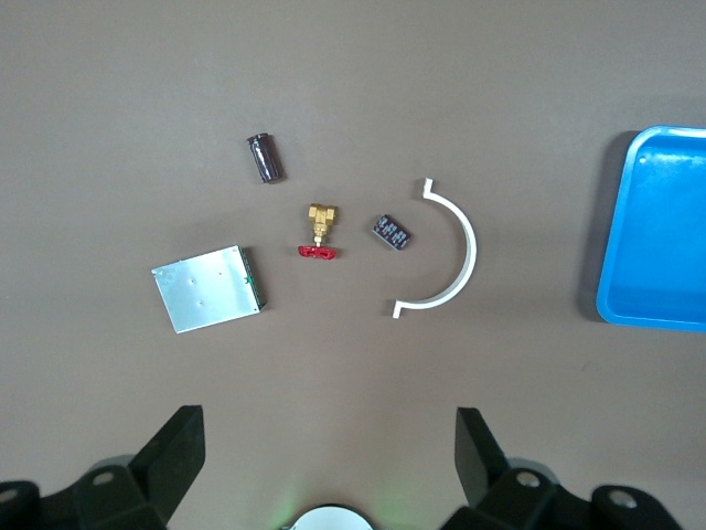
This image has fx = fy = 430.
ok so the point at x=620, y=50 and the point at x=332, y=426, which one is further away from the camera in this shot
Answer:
the point at x=332, y=426
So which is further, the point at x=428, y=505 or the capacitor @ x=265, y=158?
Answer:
the point at x=428, y=505
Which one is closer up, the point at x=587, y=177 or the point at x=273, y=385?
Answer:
the point at x=587, y=177
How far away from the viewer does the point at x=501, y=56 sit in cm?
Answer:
54.6 cm
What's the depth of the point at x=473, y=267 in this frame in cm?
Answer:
60.8 cm
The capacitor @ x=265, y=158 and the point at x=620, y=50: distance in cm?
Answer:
47.6 cm
